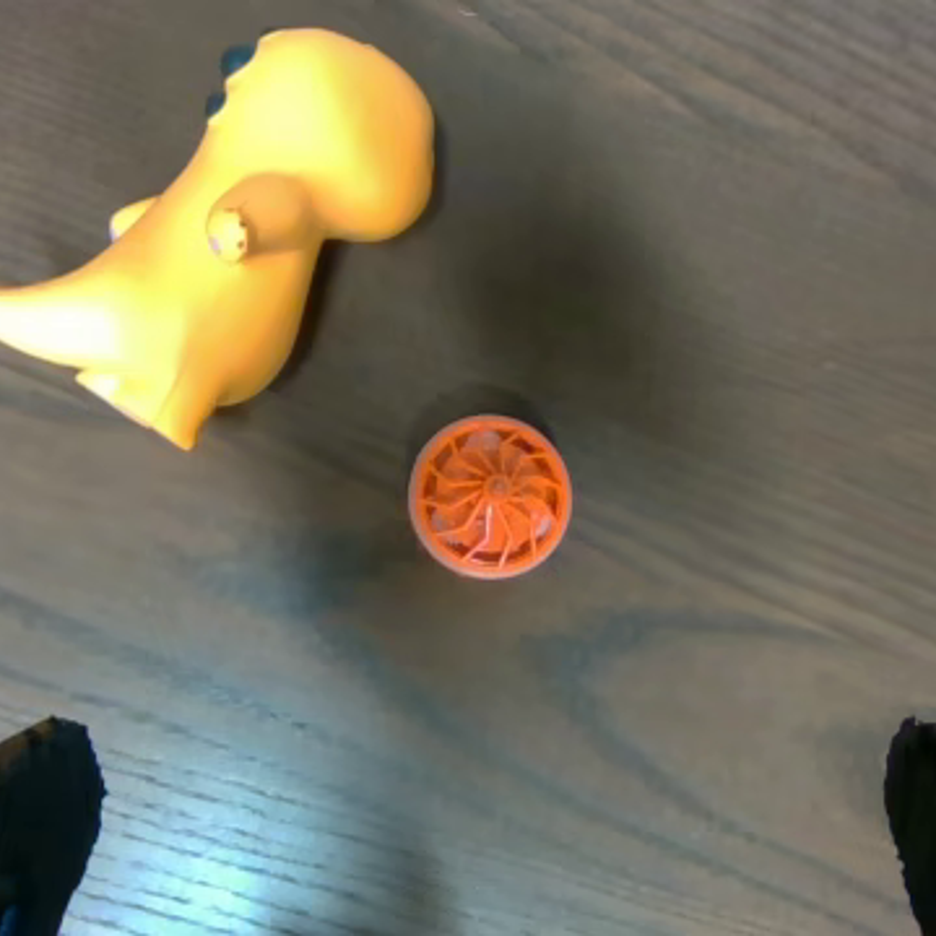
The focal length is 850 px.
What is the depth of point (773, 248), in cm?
32.2
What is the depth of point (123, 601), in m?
0.266
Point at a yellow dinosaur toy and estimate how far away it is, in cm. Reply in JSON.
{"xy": [170, 315], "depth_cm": 22.5}
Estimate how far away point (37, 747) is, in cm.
8.4
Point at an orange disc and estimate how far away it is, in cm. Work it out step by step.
Position in the image: (492, 479)
Edge pixels: (409, 497), (570, 497)
Apparent size = 570 - 409 = 161 px
Real size ≈ 5.1 cm
Depth = focal length × real size / apparent size = 850 × 5.1 / 161 = 26.9 cm
